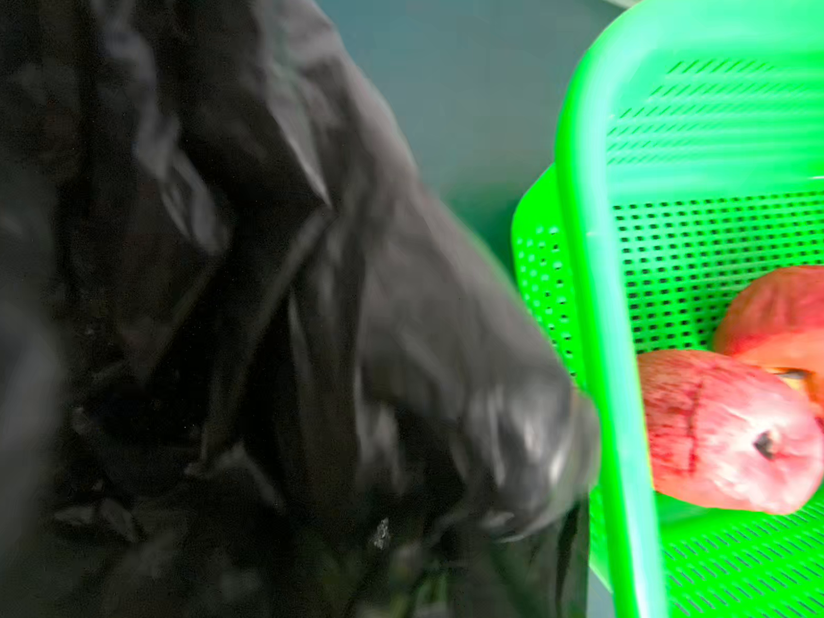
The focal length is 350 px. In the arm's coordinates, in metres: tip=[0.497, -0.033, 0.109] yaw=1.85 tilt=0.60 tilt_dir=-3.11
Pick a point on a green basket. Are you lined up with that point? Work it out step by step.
Green basket: at (705, 183)
Going straight down, the gripper lands at: (340, 427)
Offset right in the image ≈ 0.225 m
Offset up in the image ≈ 0.133 m
Image right, in the arm's axes = (cos(yaw), sin(yaw)) = (cos(1.85), sin(1.85)) = (-0.276, 0.961)
Image up, in the arm's axes = (-sin(yaw), cos(yaw)) = (-0.961, -0.276)
Move = offset right * image right + offset up * image up = 0.225 * (-0.276, 0.961) + 0.133 * (-0.961, -0.276) = (-0.190, 0.180) m
Target = tip + move = (0.497, -0.033) + (-0.190, 0.180) = (0.307, 0.147) m
Length of the move = sqrt((-0.190)^2 + 0.180^2) = 0.262 m
Lined up (within 0.02 m)? 0.262 >= 0.02, so no
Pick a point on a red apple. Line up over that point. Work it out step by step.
Red apple: at (736, 439)
Going straight down, the gripper lands at: (340, 427)
Offset right in the image ≈ 0.158 m
Offset up in the image ≈ 0.004 m
Image right, in the arm's axes = (cos(yaw), sin(yaw)) = (cos(1.85), sin(1.85)) = (-0.276, 0.961)
Image up, in the arm's axes = (-sin(yaw), cos(yaw)) = (-0.961, -0.276)
Move = offset right * image right + offset up * image up = 0.158 * (-0.276, 0.961) + 0.004 * (-0.961, -0.276) = (-0.047, 0.151) m
Target = tip + move = (0.497, -0.033) + (-0.047, 0.151) = (0.450, 0.118) m
Length of the move = sqrt((-0.047)^2 + 0.151^2) = 0.158 m
Lined up already (within 0.02 m)? 0.158 >= 0.02, so no
